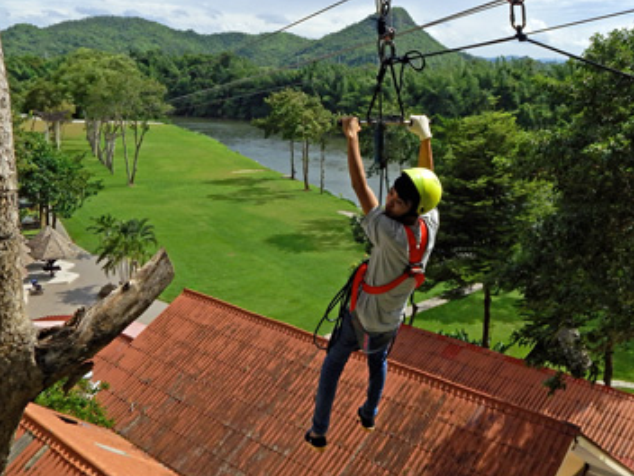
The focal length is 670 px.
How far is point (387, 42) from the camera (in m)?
6.438
